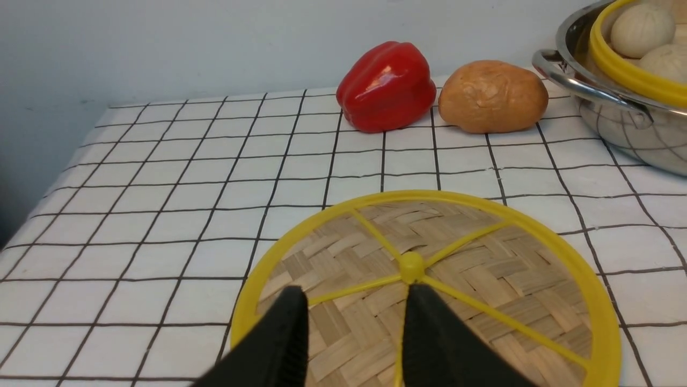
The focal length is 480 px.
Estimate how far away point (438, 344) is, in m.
0.086
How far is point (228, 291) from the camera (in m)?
0.328
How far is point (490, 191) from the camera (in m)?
0.384
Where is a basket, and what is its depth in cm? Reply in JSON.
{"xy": [652, 86], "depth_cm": 34.7}
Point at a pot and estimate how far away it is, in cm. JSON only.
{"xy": [637, 124], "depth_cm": 36.0}
